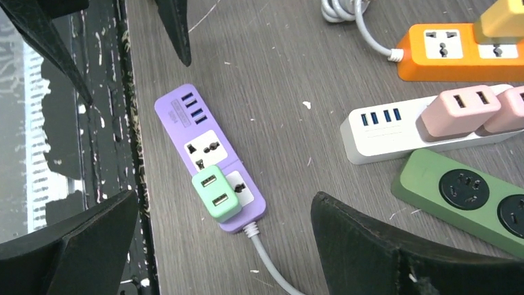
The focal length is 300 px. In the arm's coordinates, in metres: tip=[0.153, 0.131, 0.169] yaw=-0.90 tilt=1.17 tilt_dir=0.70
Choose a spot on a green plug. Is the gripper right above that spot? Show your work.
Green plug: pixel (213, 188)
Spot straight below the gripper: (232, 220)
Error right in the image ≈ -0.013 m
Error up in the image ≈ 0.023 m
Image right, in the arm's axes = (cos(yaw), sin(yaw)) = (cos(-0.90), sin(-0.90)) = (0.622, -0.783)
Image up, in the arm's axes = (-sin(yaw), cos(yaw)) = (0.783, 0.622)
Move = error right × image right + error up × image up = -0.013 × (0.622, -0.783) + 0.023 × (0.783, 0.622) = (0.010, 0.024) m
Target = tip + move = (0.153, 0.131) + (0.010, 0.024) = (0.163, 0.155) m
Distance to move = √(0.010² + 0.024²) = 0.026 m
Lined up (within 0.02 m)? 0.026 ≥ 0.02, so no
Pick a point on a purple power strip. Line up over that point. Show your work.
Purple power strip: pixel (201, 144)
Spot straight below the gripper: (232, 220)
Error right in the image ≈ -0.030 m
Error up in the image ≈ 0.078 m
Image right, in the arm's axes = (cos(yaw), sin(yaw)) = (cos(-0.90), sin(-0.90)) = (0.622, -0.783)
Image up, in the arm's axes = (-sin(yaw), cos(yaw)) = (0.783, 0.622)
Move = error right × image right + error up × image up = -0.030 × (0.622, -0.783) + 0.078 × (0.783, 0.622) = (0.042, 0.072) m
Target = tip + move = (0.153, 0.131) + (0.042, 0.072) = (0.195, 0.203) m
Distance to move = √(0.042² + 0.072²) = 0.083 m
Lined up before the move (within 0.02 m)? 0.083 ≥ 0.02, so no
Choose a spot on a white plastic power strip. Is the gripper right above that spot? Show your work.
White plastic power strip: pixel (380, 140)
Spot straight below the gripper: (232, 220)
Error right in the image ≈ 0.139 m
Error up in the image ≈ 0.074 m
Image right, in the arm's axes = (cos(yaw), sin(yaw)) = (cos(-0.90), sin(-0.90)) = (0.622, -0.783)
Image up, in the arm's axes = (-sin(yaw), cos(yaw)) = (0.783, 0.622)
Move = error right × image right + error up × image up = 0.139 × (0.622, -0.783) + 0.074 × (0.783, 0.622) = (0.144, -0.063) m
Target = tip + move = (0.153, 0.131) + (0.144, -0.063) = (0.297, 0.068) m
Distance to move = √(0.144² + (-0.063)²) = 0.157 m
Lined up (within 0.02 m)? 0.157 ≥ 0.02, so no
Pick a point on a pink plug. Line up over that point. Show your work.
Pink plug: pixel (464, 106)
Spot straight below the gripper: (232, 220)
Error right in the image ≈ 0.186 m
Error up in the image ≈ 0.083 m
Image right, in the arm's axes = (cos(yaw), sin(yaw)) = (cos(-0.90), sin(-0.90)) = (0.622, -0.783)
Image up, in the arm's axes = (-sin(yaw), cos(yaw)) = (0.783, 0.622)
Move = error right × image right + error up × image up = 0.186 × (0.622, -0.783) + 0.083 × (0.783, 0.622) = (0.181, -0.094) m
Target = tip + move = (0.153, 0.131) + (0.181, -0.094) = (0.334, 0.037) m
Distance to move = √(0.181² + (-0.094)²) = 0.204 m
Lined up before the move (within 0.02 m)? 0.204 ≥ 0.02, so no
